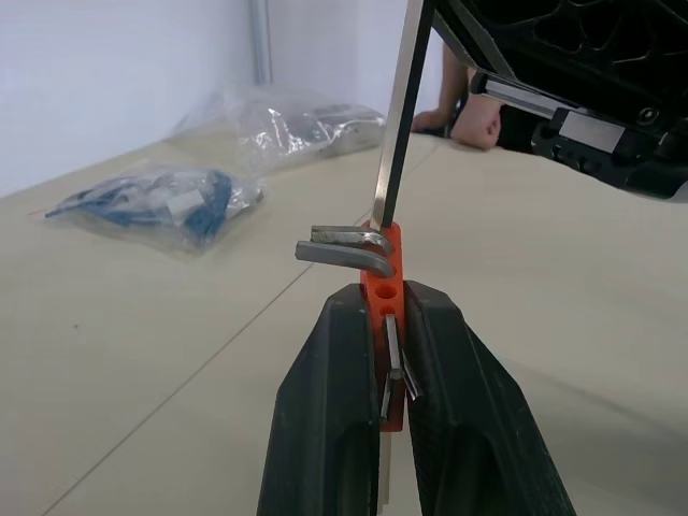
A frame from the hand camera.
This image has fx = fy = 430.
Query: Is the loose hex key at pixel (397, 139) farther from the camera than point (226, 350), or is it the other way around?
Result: Point (226, 350).
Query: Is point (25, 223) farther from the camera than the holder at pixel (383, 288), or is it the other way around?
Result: Point (25, 223).
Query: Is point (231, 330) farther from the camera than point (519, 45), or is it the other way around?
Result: Point (231, 330).
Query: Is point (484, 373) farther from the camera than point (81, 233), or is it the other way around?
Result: Point (81, 233).
